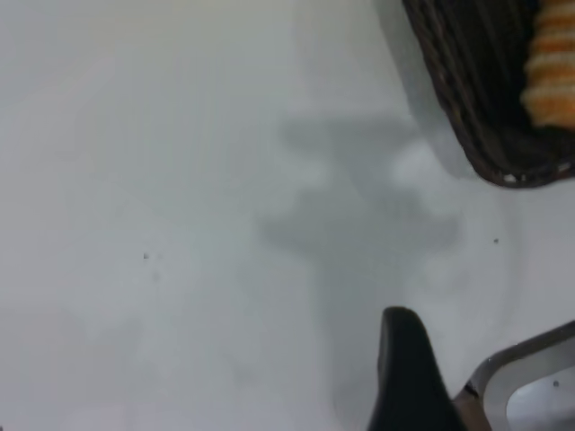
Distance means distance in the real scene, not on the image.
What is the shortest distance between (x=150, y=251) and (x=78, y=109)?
0.453 ft

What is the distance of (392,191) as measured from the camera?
0.457m

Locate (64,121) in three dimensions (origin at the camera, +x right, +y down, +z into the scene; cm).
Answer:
(-20.0, -8.8, 48.3)

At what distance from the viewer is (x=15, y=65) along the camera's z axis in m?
0.481

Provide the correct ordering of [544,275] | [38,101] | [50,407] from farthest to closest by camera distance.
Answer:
[50,407]
[38,101]
[544,275]

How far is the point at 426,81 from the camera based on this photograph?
440 millimetres

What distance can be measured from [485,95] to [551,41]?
63 mm

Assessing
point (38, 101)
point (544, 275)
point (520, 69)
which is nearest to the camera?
point (520, 69)

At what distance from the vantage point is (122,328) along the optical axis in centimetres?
50.5

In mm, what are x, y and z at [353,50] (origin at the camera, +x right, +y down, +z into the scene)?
(48, -138, 444)

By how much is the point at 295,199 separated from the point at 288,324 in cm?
11.1

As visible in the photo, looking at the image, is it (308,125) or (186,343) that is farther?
(186,343)

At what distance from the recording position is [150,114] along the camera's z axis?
473 millimetres

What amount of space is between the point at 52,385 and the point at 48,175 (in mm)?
198

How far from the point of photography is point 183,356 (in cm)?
50.2

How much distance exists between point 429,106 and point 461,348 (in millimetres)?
204

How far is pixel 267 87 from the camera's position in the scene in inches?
18.00

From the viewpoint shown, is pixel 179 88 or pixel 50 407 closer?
pixel 179 88

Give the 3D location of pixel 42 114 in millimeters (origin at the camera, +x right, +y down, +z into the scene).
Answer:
(-219, -94, 485)

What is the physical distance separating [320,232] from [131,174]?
0.172 m

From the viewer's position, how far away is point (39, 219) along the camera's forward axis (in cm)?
50.0

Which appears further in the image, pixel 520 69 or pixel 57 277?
pixel 57 277

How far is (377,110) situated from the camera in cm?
44.9
